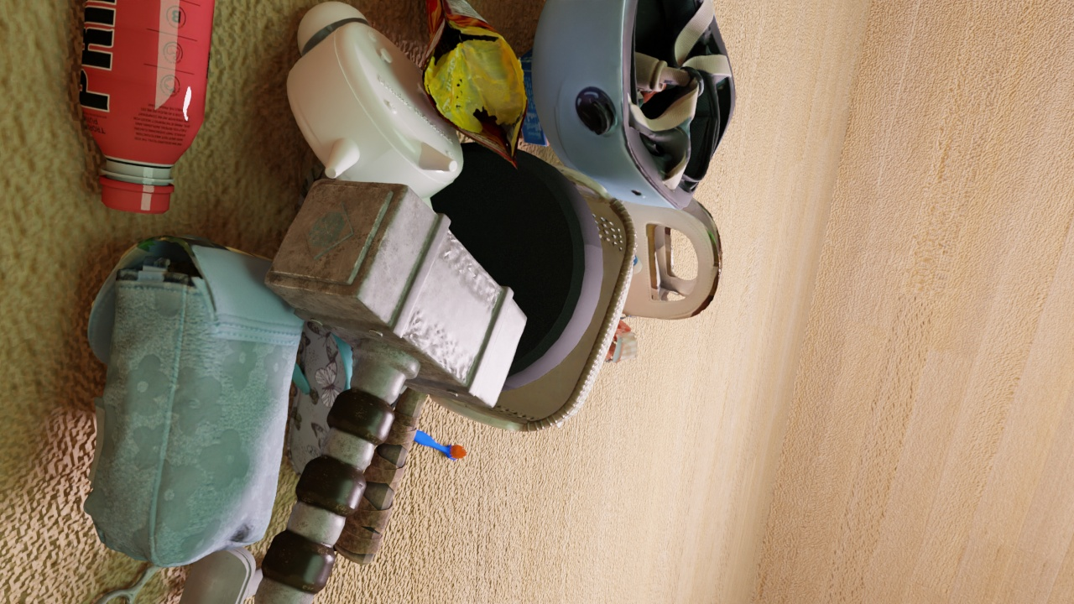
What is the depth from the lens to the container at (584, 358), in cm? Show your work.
Edges: (616, 199), (492, 426)
Physical size parallel to the image plane ≈ 25.4 cm
Apparent size = sqrt((616 - 492)^2 + (426 - 199)^2) = 259 px
Focal length ≈ 770 px
Depth = focal length * physical size / apparent size = 770 * 25.4 / 259 = 75.5 cm
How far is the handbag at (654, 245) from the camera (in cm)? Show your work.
Edges: (578, 173), (634, 317)
Physical size parallel to the image plane ≈ 18.4 cm
Apparent size = sqrt((634 - 578)^2 + (317 - 173)^2) = 155 px
Depth = focal length * physical size / apparent size = 770 * 18.4 / 155 = 91.4 cm
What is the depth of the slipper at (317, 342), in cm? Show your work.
Edges: (321, 164), (303, 469)
Physical size parallel to the image plane ≈ 22.7 cm
Apparent size = sqrt((321 - 303)^2 + (469 - 164)^2) = 306 px
Depth = focal length * physical size / apparent size = 770 * 22.7 / 306 = 57.1 cm
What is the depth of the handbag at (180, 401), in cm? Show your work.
Edges: (210, 244), (157, 567)
Physical size parallel to the image plane ≈ 20.0 cm
Apparent size = sqrt((210 - 157)^2 + (567 - 244)^2) = 327 px
Depth = focal length * physical size / apparent size = 770 * 20.0 / 327 = 47.1 cm
